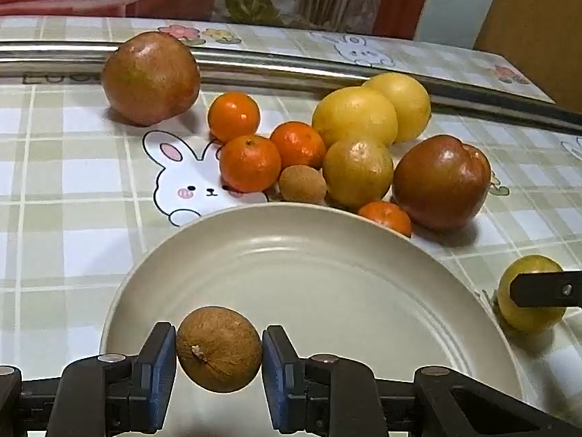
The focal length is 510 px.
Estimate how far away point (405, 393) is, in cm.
9.6
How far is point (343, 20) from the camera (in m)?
0.79
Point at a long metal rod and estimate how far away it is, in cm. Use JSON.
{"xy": [293, 70], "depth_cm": 41.1}
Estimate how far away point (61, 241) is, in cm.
26.2
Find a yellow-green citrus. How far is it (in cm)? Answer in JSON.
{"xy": [358, 173], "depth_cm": 30.2}
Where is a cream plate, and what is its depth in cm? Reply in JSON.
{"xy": [361, 274], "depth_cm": 27.0}
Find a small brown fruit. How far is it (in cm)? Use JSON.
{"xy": [301, 185], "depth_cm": 30.4}
